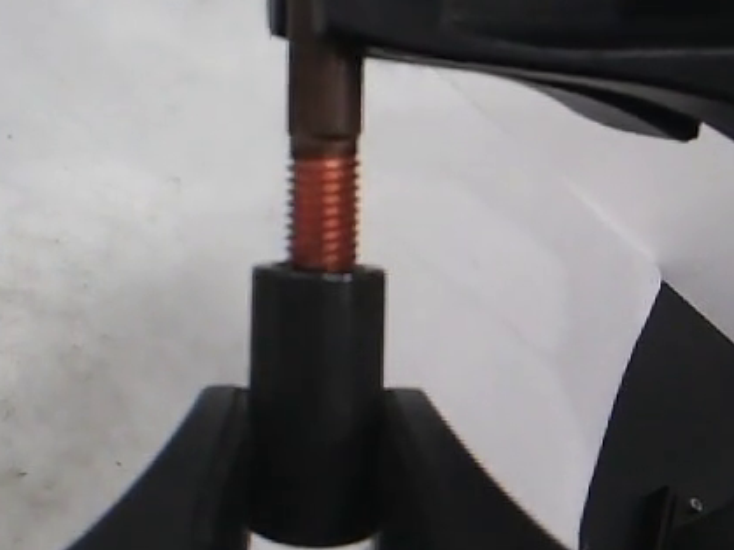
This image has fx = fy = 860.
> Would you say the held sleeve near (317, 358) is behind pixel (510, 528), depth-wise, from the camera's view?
yes
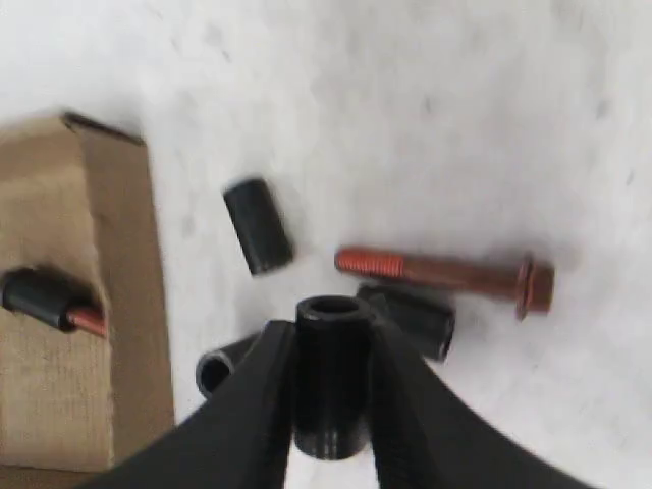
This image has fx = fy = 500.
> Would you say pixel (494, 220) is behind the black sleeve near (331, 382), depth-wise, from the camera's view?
yes
